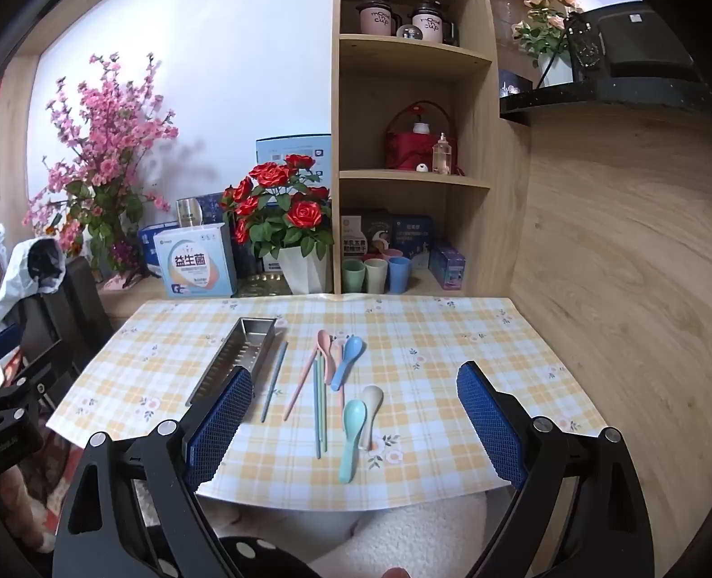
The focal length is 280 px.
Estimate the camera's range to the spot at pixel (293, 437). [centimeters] Approximately 38.7 centimeters.
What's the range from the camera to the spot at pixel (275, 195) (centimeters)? Approximately 60.7 centimeters.
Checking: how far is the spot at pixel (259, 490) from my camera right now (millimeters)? Approximately 295 millimeters.
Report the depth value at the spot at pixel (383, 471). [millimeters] Approximately 336 millimeters.
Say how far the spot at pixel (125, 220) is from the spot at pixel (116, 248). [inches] Approximately 6.1 inches.
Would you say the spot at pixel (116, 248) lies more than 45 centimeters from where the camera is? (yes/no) Yes.
